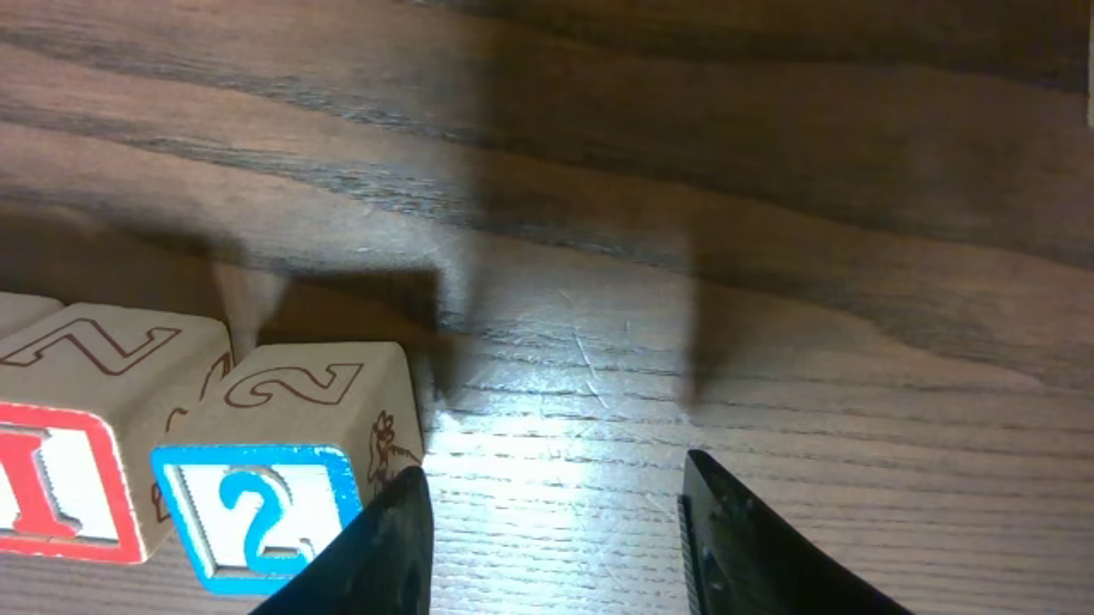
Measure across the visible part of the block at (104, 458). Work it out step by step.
True size ≈ 4.2 cm
Endpoints: (94, 561), (120, 307)
Size in pixels = √((120 − 94)² + (561 − 307)²) = 255 px
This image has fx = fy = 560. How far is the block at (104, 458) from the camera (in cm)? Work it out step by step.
Depth = focal length × true size ÷ size in pixels = 560 × 4.2 ÷ 255 = 9.2 cm
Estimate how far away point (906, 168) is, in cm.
8.7
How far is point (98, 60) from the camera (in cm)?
8.5
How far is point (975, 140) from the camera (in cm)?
8.4
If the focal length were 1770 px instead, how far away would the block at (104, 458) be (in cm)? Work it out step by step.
Depth = focal length × true size ÷ size in pixels = 1770 × 4.2 ÷ 255 = 29.2 cm
